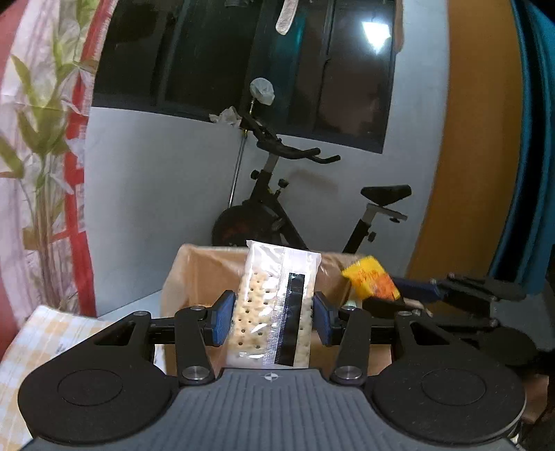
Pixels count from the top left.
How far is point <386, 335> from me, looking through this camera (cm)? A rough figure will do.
8
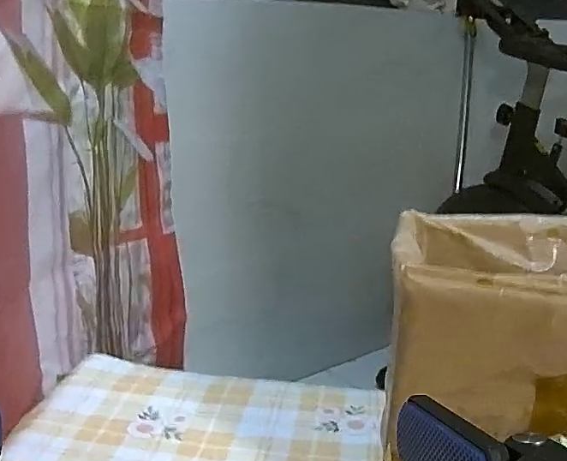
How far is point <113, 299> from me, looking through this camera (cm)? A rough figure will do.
84
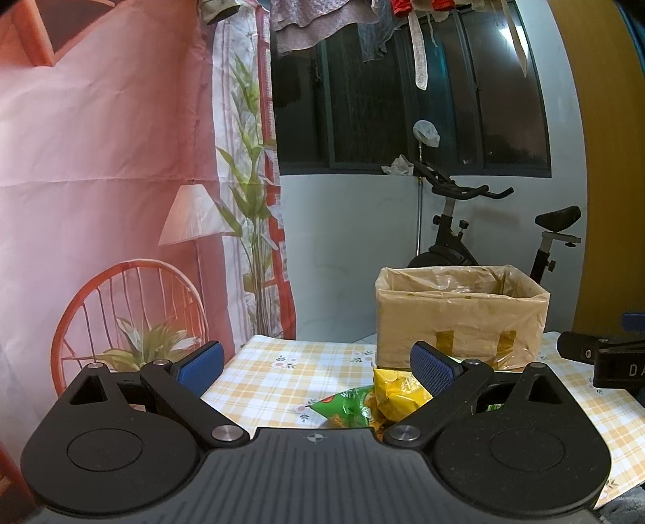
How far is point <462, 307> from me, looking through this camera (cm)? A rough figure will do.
41
